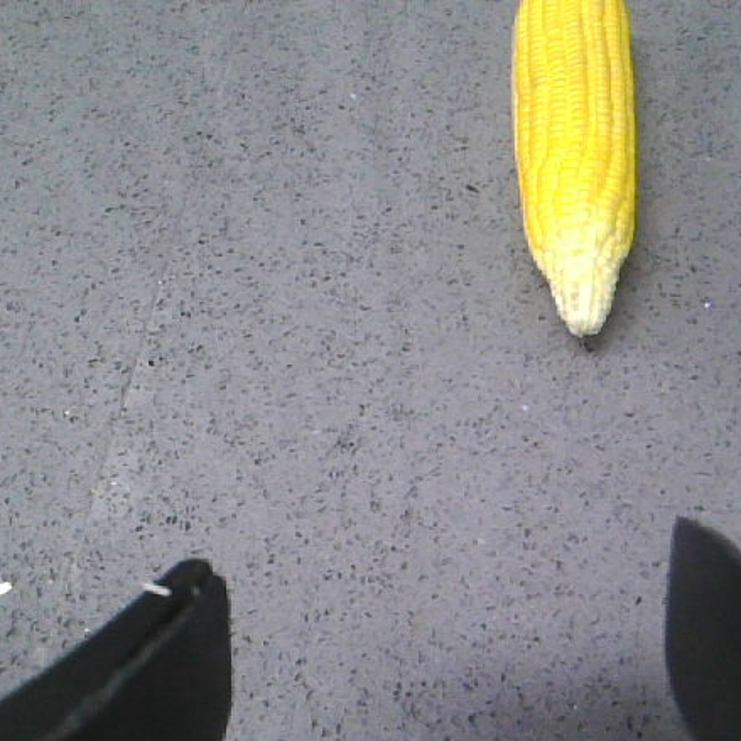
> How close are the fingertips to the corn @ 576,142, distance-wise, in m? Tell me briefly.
The gap from the gripper tips to the corn @ 576,142 is around 0.241 m.
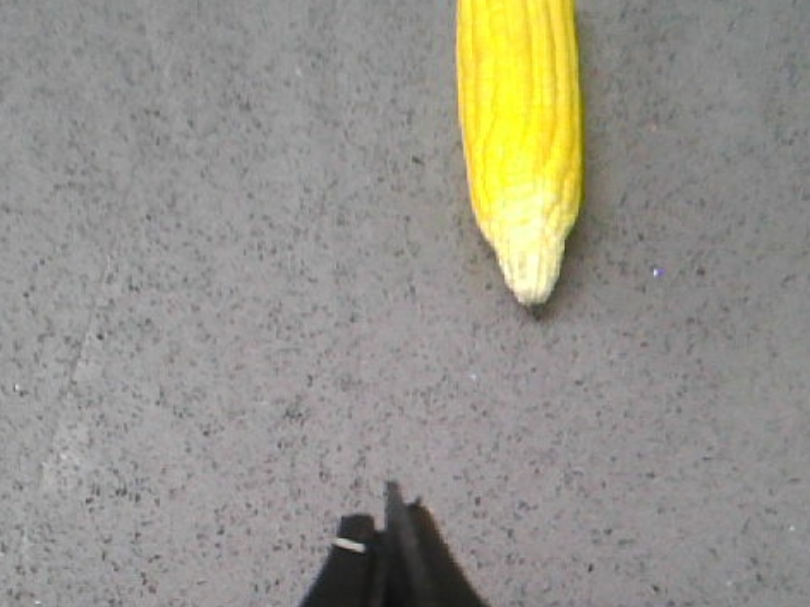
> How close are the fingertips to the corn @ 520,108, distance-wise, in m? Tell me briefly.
The gap from the gripper tips to the corn @ 520,108 is around 0.247 m.
